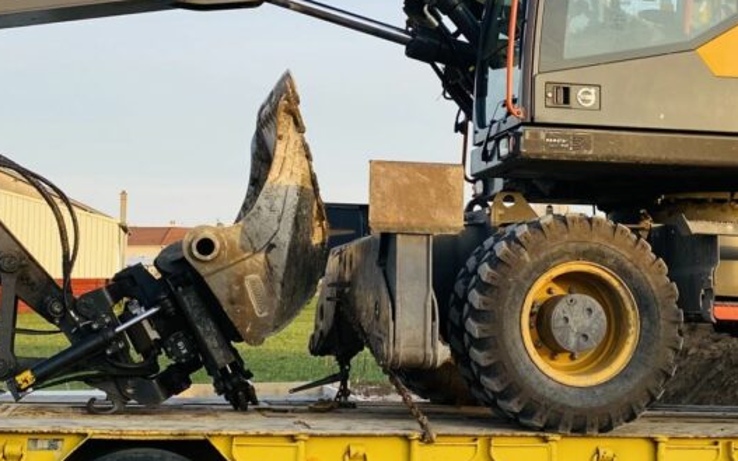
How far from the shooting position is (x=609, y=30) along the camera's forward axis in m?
7.97

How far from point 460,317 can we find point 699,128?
1.80m

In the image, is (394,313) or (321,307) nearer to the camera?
(394,313)

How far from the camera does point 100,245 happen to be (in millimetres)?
59011

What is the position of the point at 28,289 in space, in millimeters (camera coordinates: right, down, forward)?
(-2046, 350, 8515)

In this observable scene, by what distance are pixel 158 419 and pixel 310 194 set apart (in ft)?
5.24

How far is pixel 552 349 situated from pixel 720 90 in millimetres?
1819

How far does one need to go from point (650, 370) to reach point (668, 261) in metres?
1.08

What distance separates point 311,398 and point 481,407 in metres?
1.73

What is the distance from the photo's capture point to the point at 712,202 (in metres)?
8.88

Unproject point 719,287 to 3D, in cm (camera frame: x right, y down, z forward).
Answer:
(223, 37, 875)

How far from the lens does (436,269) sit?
28.1ft

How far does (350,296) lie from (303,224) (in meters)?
0.61

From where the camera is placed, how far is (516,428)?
25.8 ft

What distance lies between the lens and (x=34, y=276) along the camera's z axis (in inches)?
334

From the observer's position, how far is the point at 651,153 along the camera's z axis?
26.2 feet

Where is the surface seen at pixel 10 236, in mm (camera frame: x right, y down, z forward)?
(-2152, 30, 8489)

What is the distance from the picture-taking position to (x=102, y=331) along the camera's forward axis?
833 centimetres

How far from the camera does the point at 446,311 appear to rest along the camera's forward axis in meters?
8.87

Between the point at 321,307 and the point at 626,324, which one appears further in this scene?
the point at 321,307
